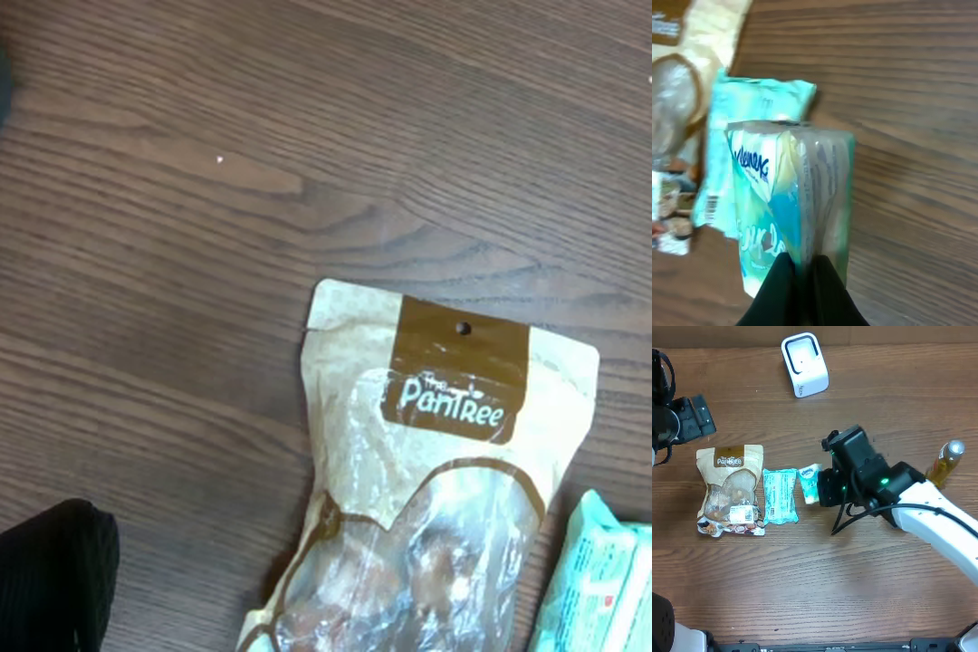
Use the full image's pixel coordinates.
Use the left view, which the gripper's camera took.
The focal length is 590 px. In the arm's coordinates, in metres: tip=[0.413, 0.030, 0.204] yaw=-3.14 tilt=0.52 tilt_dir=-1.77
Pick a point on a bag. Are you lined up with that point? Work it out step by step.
Bag: pixel (433, 473)
Going straight down, the gripper lands at: (342, 418)
Error right in the picture ~ 0.044 m
Error up in the picture ~ -0.027 m
Picture right, in the arm's axes = (cos(yaw), sin(yaw)) = (cos(-3.14), sin(-3.14)) = (-1.000, -0.002)
Picture up, in the arm's axes = (-sin(yaw), cos(yaw)) = (0.002, -1.000)
Move = error right * picture right + error up * picture up = 0.044 * (-1.000, -0.002) + (-0.027) * (0.002, -1.000) = (-0.044, 0.027) m
New position = tip + move = (0.413, 0.030) + (-0.044, 0.027) = (0.369, 0.057) m
Distance to move = sqrt((-0.044)**2 + 0.027**2) = 0.052 m
Lined up (within 0.02 m)? 0.052 >= 0.02, so no
